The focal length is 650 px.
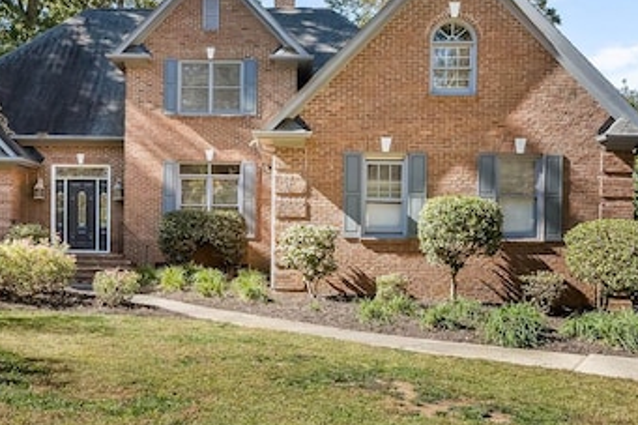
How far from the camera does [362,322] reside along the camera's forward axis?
10854mm

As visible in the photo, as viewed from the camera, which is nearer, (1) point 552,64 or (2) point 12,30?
(1) point 552,64

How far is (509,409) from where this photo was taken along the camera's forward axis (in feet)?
21.2

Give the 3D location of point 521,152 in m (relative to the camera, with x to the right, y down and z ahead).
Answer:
(3.97, -1.20, 13.59)

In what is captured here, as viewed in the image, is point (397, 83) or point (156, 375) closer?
point (156, 375)

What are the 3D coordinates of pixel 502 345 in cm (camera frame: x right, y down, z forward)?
(259, 190, 981)

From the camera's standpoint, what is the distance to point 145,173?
1645cm

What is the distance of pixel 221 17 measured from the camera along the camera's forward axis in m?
16.5

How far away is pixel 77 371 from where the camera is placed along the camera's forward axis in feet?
21.7

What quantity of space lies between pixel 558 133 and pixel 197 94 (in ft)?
28.0

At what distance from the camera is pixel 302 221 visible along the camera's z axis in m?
13.4

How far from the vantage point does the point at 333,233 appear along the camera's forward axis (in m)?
12.9

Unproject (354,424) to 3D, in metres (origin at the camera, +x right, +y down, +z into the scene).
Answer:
(0.29, 1.80, 5.68)

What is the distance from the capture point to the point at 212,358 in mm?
7596

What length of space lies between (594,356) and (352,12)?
24.8 meters

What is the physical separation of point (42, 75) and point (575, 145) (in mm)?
14475

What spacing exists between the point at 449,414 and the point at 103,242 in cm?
1336

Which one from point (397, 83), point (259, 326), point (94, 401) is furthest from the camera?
point (397, 83)

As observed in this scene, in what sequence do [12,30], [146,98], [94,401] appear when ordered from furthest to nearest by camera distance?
1. [12,30]
2. [146,98]
3. [94,401]

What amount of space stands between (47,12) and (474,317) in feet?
79.5

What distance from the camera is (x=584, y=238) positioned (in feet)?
40.1

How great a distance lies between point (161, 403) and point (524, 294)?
919 cm

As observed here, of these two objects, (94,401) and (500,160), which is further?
(500,160)
